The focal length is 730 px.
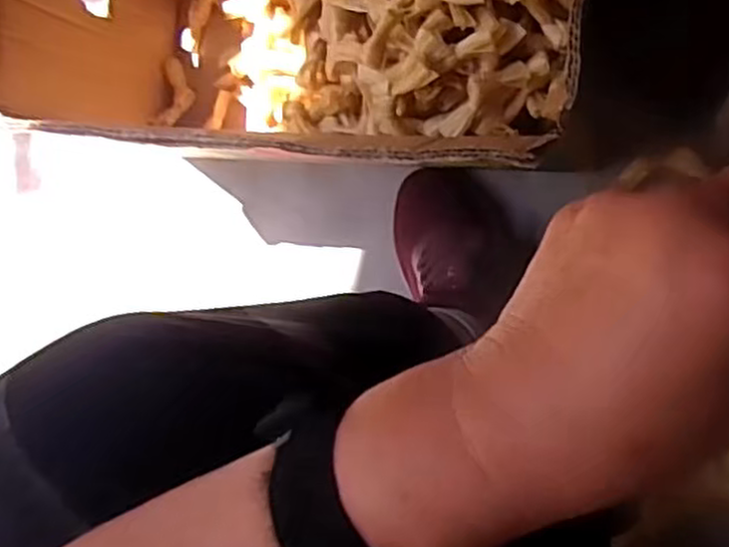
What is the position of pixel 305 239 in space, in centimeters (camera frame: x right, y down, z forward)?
(-4.9, -3.5, 77.3)

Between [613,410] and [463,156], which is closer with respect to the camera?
[613,410]

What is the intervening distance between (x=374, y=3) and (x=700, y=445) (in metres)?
0.452

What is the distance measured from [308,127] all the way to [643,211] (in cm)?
49.6

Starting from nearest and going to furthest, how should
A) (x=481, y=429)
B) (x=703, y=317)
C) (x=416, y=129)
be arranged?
(x=703, y=317), (x=481, y=429), (x=416, y=129)

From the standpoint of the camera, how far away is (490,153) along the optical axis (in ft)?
1.339

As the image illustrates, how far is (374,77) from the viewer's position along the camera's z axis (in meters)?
0.536

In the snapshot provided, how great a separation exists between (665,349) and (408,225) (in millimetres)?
547

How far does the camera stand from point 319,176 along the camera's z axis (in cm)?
74.2

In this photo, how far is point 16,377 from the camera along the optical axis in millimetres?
326

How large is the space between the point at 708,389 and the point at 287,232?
2.114 ft

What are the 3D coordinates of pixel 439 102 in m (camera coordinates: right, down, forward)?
(0.058, -0.127, 0.540)

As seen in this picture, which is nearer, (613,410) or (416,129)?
(613,410)

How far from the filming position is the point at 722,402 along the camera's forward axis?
16.5cm

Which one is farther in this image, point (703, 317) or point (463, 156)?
point (463, 156)

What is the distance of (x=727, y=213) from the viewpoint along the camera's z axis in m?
0.163

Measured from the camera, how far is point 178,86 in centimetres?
79.7

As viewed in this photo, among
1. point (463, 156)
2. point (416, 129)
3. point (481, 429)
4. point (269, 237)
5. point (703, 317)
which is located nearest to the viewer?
point (703, 317)

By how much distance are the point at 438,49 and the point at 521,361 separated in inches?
14.26

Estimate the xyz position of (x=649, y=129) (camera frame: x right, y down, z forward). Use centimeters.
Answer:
(24.0, -12.2, 57.7)

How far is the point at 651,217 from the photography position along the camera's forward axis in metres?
0.173

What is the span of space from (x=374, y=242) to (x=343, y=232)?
0.117ft

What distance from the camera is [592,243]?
0.606 ft
